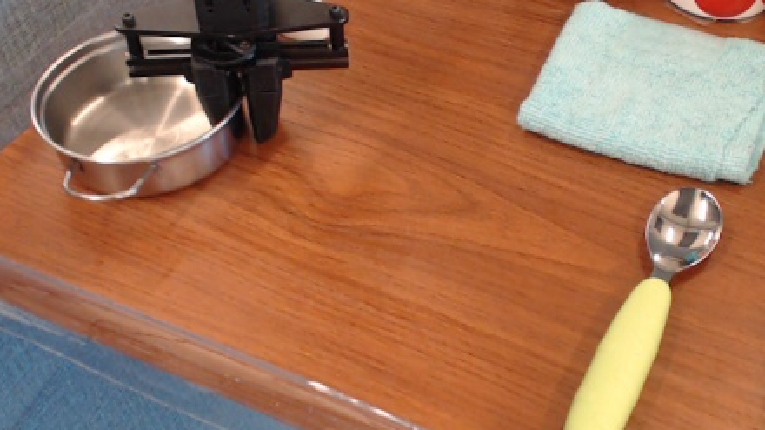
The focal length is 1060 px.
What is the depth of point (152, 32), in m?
0.467
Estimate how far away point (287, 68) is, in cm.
49.4
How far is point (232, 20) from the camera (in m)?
0.465
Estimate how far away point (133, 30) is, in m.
0.466
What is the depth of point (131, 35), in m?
0.473
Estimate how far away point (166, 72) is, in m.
0.486
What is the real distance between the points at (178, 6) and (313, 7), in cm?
6.1
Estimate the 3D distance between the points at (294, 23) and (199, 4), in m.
0.043
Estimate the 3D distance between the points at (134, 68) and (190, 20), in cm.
3.6
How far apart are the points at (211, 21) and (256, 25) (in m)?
0.019
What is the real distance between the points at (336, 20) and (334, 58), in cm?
2.1
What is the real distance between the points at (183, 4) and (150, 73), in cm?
3.5
